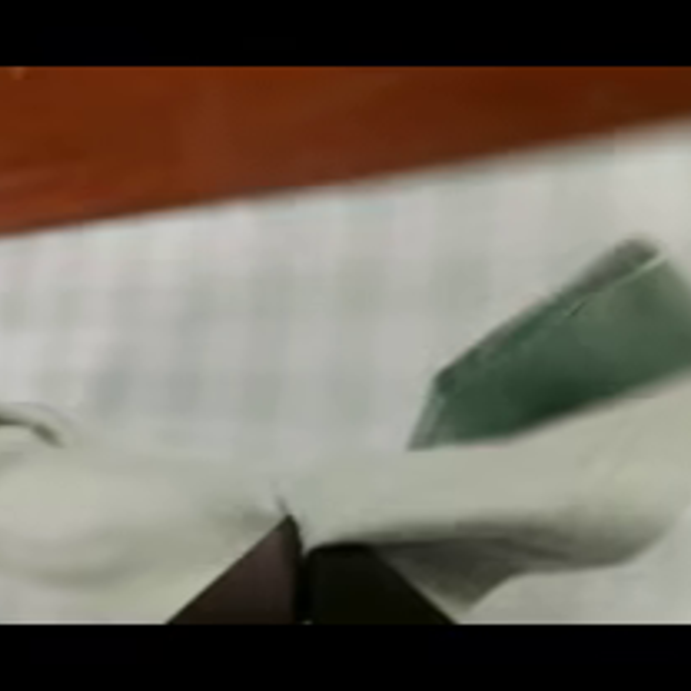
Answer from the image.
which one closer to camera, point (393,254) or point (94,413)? point (393,254)
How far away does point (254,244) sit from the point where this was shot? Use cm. 62.3cm
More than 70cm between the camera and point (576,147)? no
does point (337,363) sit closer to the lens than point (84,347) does yes
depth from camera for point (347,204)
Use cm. 59.3cm
